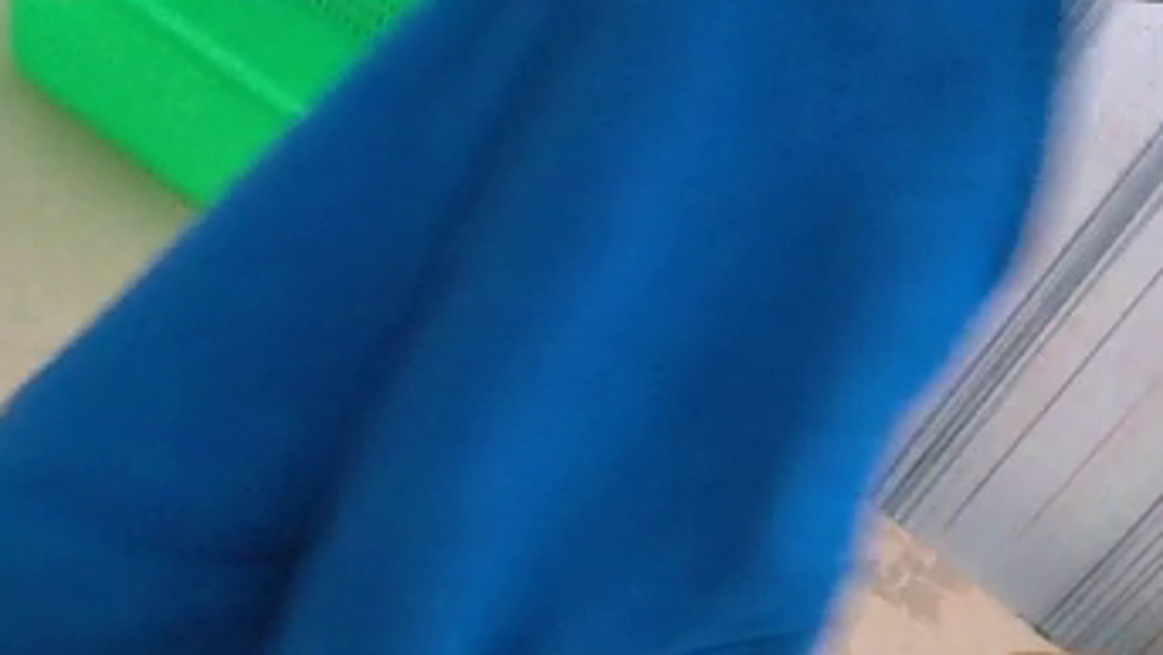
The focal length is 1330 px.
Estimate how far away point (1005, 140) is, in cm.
14.4
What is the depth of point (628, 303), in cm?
14.5
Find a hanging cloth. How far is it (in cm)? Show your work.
Pixel: (578, 215)
Endpoints: (323, 107), (829, 609)
Size in the image = sqrt((829 - 323)^2 + (609 - 107)^2) = 713 px
Physical size ≈ 8.3 cm
Distance = focal length * physical size / size in the image = 1330 * 8.3 / 713 = 15.5 cm
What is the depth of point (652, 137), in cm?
14.0
